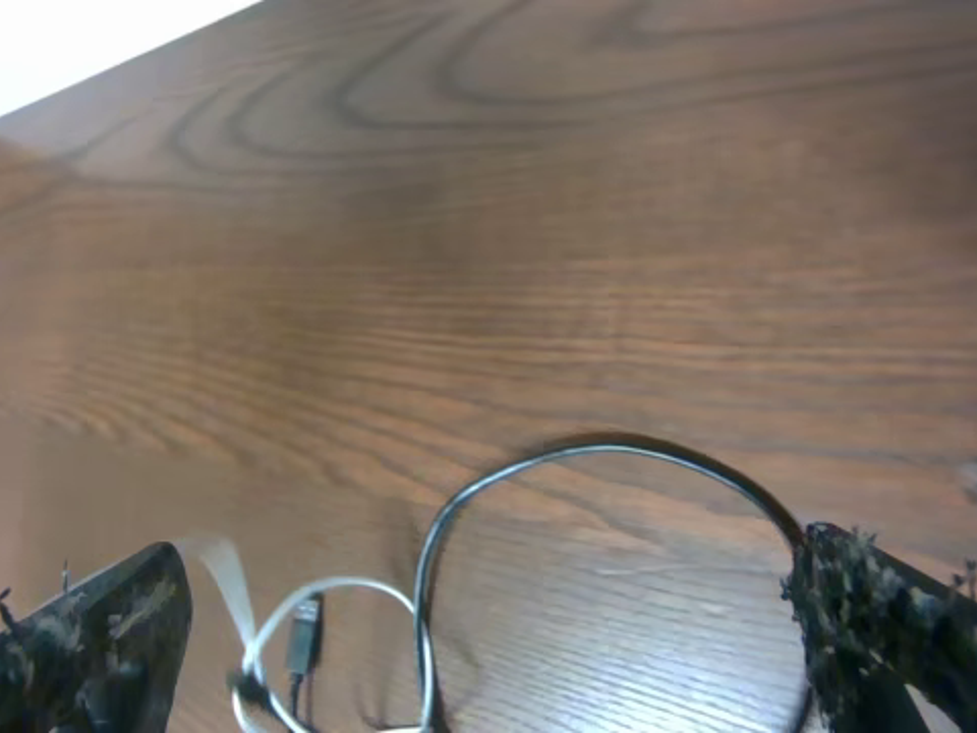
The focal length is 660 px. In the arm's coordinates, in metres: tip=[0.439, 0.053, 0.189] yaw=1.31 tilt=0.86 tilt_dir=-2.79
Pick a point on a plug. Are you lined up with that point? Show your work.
Plug: at (306, 636)
Spot straight below the gripper: (756, 556)
Gap right in the image ≈ -0.248 m
Gap up in the image ≈ -0.053 m
Image right, in the arm's axes = (cos(yaw), sin(yaw)) = (cos(1.31), sin(1.31)) = (0.258, 0.966)
Image up, in the arm's axes = (-sin(yaw), cos(yaw)) = (-0.966, 0.258)
Move = gap right × image right + gap up × image up = -0.248 × (0.258, 0.966) + (-0.053) × (-0.966, 0.258) = (-0.013, -0.253) m
Goal = tip + move = (0.439, 0.053) + (-0.013, -0.253) = (0.426, -0.200) m
Length of the move = √((-0.013)² + (-0.253)²) = 0.253 m
Lined up (within 0.02 m)? 0.253 ≥ 0.02, so no
